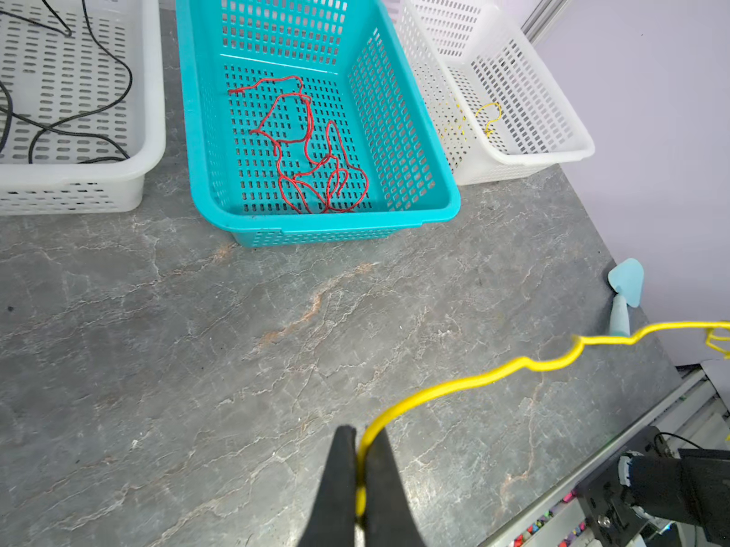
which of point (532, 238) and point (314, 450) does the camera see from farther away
point (532, 238)

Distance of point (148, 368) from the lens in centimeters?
~26.4cm

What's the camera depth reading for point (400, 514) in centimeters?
~6.3cm

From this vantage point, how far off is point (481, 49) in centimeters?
~62.7cm

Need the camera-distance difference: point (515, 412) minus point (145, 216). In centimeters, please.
~8.9cm

